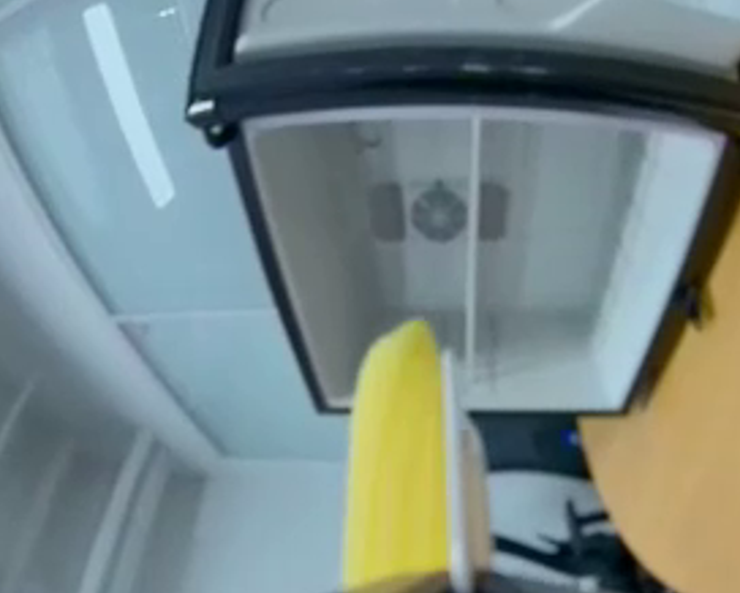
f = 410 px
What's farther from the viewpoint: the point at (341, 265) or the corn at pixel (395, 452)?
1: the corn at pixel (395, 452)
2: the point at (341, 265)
2

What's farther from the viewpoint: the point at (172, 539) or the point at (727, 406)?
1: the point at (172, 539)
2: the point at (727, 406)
1

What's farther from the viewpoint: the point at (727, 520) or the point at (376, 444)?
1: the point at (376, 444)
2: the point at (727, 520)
2

